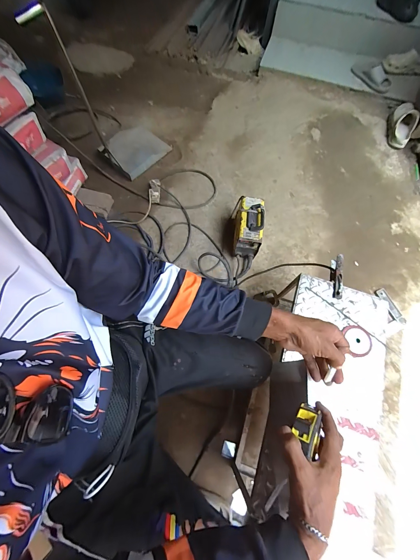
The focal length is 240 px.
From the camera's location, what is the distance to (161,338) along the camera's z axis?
19.41 inches

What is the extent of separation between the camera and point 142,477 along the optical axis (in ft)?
1.374

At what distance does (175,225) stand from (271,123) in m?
0.844

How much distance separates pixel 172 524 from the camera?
15.80 inches

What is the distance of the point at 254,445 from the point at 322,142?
5.156 feet

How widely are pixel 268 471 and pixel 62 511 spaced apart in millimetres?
471

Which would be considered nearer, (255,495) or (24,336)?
(24,336)

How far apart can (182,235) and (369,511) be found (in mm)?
1120

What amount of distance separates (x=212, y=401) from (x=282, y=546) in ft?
2.149

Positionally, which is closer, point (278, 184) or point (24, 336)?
point (24, 336)

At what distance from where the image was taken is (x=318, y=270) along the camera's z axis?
1137mm

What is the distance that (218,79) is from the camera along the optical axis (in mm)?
1501

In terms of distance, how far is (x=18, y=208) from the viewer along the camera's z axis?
18.0 centimetres

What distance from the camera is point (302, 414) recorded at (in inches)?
15.34

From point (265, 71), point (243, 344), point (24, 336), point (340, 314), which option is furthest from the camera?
point (265, 71)

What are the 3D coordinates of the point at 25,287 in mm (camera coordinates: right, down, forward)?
(-148, 6, 194)

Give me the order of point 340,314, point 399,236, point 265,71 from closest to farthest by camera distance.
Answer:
point 340,314 → point 399,236 → point 265,71

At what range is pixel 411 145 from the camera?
1.487m

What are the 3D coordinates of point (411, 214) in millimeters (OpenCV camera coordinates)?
(1091, -355, 1314)

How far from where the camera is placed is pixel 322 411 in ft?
1.292

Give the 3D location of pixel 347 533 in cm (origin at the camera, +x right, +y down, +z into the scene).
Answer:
(33.2, 61.1, 58.6)

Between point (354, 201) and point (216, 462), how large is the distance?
138.7cm

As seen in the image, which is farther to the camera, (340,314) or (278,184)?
(278,184)
